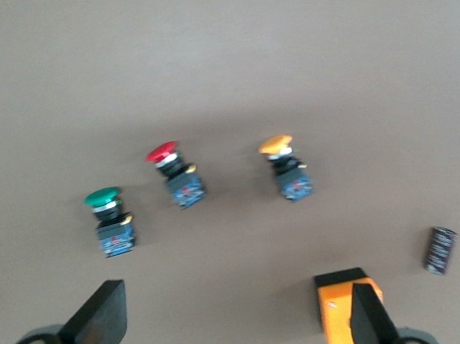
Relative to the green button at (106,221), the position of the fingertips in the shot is lower.
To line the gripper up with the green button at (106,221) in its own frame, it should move 0.182 metres left and 0.058 metres down.
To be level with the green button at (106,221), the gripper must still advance 0.298 metres.
